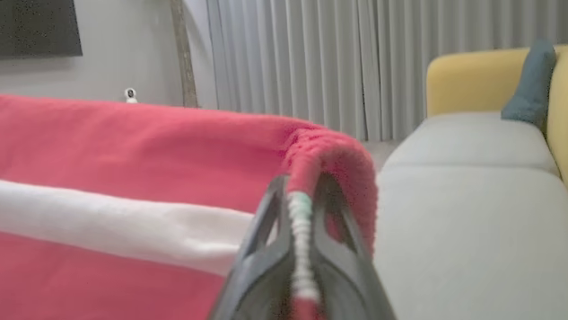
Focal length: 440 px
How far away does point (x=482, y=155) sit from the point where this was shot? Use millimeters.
Depth: 1415 millimeters.
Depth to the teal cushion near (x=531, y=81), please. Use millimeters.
Depth: 1954 millimeters.
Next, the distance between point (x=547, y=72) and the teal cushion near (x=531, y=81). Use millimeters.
Close to 92 millimeters.
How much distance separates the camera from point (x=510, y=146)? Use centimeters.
Roughly 151.3 centimeters from the viewpoint.
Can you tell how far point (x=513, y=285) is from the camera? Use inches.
Roughly 25.3 inches from the viewpoint.
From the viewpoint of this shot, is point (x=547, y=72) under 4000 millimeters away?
yes
